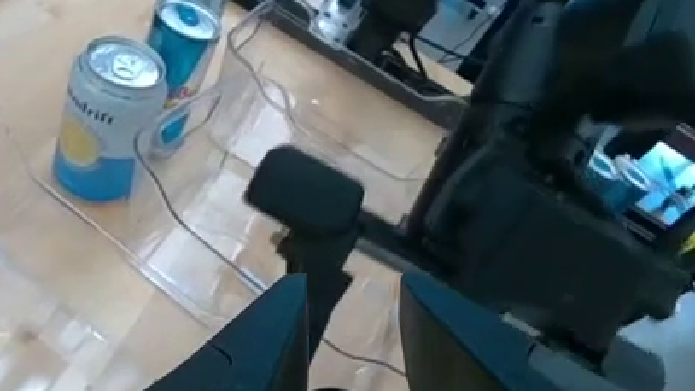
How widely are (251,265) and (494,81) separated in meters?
0.294

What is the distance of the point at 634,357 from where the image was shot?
0.716ft

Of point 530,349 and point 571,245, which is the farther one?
point 571,245

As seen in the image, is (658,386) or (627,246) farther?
(658,386)

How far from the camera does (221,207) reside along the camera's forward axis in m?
0.490

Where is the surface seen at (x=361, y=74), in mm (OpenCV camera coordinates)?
(17, -164, 759)

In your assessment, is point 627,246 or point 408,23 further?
point 408,23

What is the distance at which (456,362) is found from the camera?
82 millimetres

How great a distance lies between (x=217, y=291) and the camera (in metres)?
0.432

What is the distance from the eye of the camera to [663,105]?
164mm

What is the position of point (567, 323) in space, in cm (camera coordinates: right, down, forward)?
(6.8, 4.0, 17.6)

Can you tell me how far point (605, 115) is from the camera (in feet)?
0.624

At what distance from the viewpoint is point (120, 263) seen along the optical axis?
1.328 feet

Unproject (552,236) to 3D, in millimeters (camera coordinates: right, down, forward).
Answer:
(62, 13, 174)

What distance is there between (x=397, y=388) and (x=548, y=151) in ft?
0.995

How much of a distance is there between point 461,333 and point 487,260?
0.358ft

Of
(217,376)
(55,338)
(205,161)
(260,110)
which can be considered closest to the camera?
(217,376)

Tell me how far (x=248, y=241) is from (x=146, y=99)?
0.162m

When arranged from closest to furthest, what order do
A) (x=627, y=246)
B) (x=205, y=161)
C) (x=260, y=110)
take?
(x=627, y=246), (x=205, y=161), (x=260, y=110)

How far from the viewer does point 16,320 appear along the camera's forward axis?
34.3cm

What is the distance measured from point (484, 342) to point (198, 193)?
0.439 metres

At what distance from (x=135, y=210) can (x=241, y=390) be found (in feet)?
1.362

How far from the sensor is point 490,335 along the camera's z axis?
3.07 inches
